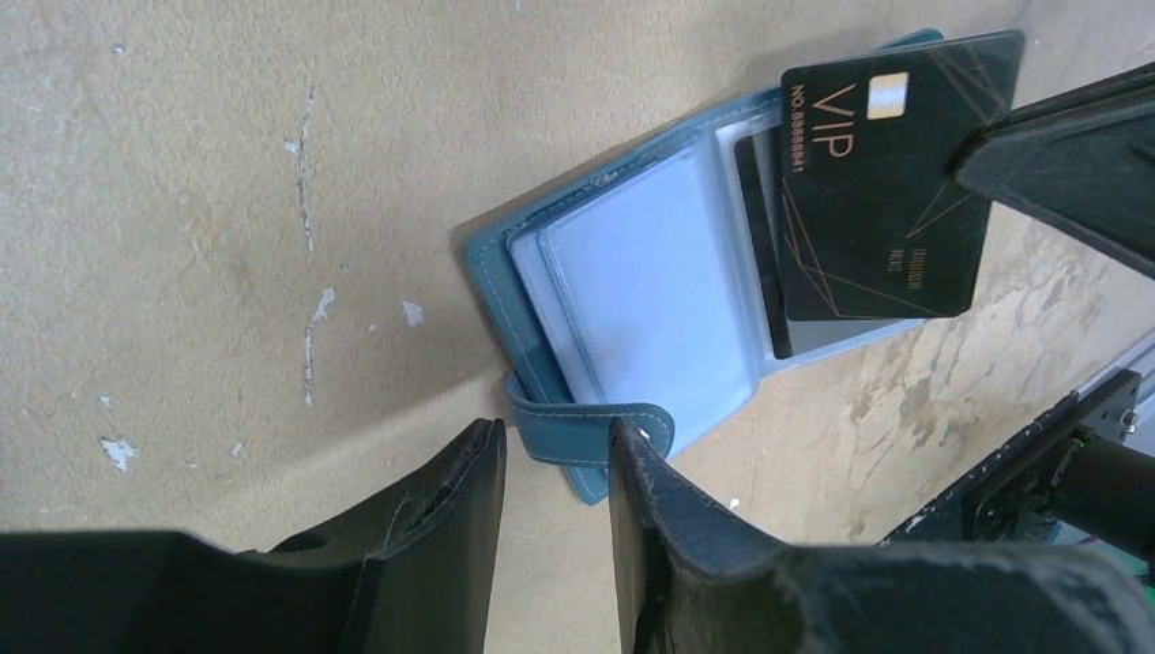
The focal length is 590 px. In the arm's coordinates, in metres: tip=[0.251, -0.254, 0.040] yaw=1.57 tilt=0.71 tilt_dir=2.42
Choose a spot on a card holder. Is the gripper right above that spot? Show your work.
Card holder: pixel (619, 271)
Where the gripper would land: (530, 408)
Gap right in the picture ~ 0.031 m
Gap up in the picture ~ 0.034 m
Picture right, in the arm's axes = (cos(yaw), sin(yaw)) = (cos(1.57), sin(1.57)) = (0.001, 1.000)
Picture up, in the arm's axes = (-sin(yaw), cos(yaw)) = (-1.000, 0.001)
Move = gap right * picture right + gap up * picture up = 0.031 * (0.001, 1.000) + 0.034 * (-1.000, 0.001) = (-0.034, 0.031) m
Goal = tip + move = (0.251, -0.254) + (-0.034, 0.031) = (0.217, -0.223) m
Length of the move = sqrt((-0.034)**2 + 0.031**2) = 0.046 m
Lined up (within 0.02 m)? 0.046 >= 0.02, so no
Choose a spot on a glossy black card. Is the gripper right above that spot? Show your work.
Glossy black card: pixel (884, 112)
Where the gripper would land: (530, 408)
Gap right in the picture ~ 0.089 m
Gap up in the picture ~ 0.078 m
Picture right, in the arm's axes = (cos(yaw), sin(yaw)) = (cos(1.57), sin(1.57)) = (0.001, 1.000)
Picture up, in the arm's axes = (-sin(yaw), cos(yaw)) = (-1.000, 0.001)
Move = gap right * picture right + gap up * picture up = 0.089 * (0.001, 1.000) + 0.078 * (-1.000, 0.001) = (-0.078, 0.089) m
Goal = tip + move = (0.251, -0.254) + (-0.078, 0.089) = (0.173, -0.165) m
Length of the move = sqrt((-0.078)**2 + 0.089**2) = 0.118 m
Lined up (within 0.02 m)? 0.118 >= 0.02, so no
